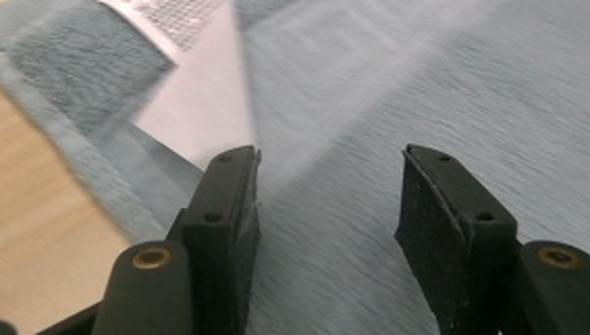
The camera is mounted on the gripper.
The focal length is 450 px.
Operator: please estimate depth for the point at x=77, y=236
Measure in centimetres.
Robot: 10.7
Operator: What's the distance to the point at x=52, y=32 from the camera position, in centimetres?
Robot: 13.1
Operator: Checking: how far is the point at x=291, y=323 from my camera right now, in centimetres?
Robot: 10.9
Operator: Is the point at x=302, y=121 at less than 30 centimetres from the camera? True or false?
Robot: True.
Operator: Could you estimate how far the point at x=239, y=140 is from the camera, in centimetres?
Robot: 12.8
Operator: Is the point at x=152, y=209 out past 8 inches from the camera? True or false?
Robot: False.
